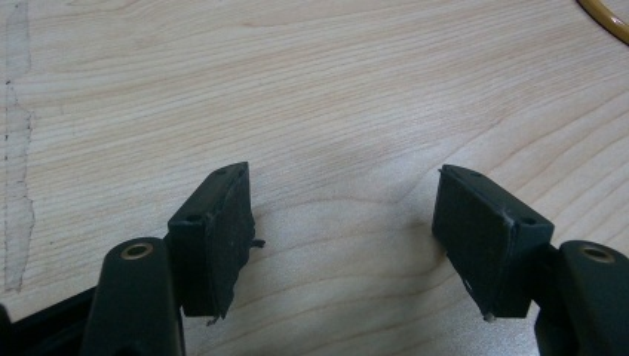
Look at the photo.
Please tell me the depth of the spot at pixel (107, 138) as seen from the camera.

Around 13.3 centimetres.

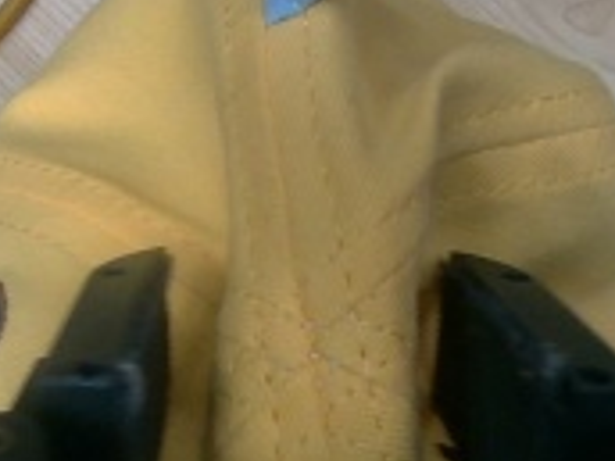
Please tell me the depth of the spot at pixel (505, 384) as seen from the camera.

Around 8.4 centimetres.

